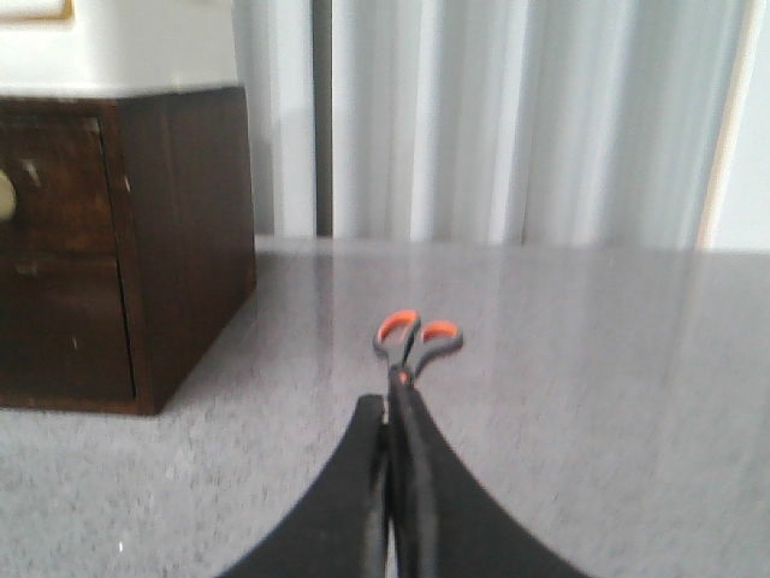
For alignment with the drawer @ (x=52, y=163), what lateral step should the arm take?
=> The lateral move that lines the hand up with the drawer @ (x=52, y=163) is 20.0 cm left.
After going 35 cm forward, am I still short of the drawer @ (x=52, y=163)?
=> No.
